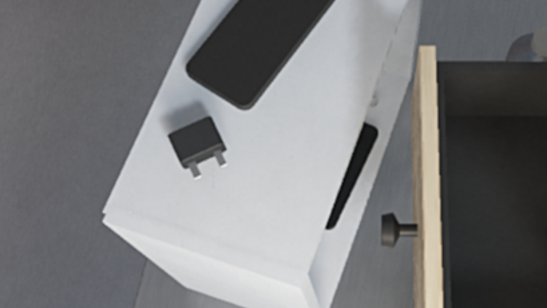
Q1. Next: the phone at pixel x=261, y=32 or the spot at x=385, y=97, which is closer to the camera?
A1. the phone at pixel x=261, y=32

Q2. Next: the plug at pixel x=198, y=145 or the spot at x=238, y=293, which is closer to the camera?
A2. the plug at pixel x=198, y=145

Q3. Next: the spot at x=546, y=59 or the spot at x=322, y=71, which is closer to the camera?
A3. the spot at x=322, y=71

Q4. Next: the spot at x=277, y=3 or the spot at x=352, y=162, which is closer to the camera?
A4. the spot at x=277, y=3

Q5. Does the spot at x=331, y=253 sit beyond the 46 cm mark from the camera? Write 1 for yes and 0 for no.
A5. 1

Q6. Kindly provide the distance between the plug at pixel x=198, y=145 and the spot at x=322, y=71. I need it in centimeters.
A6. 12.3 cm

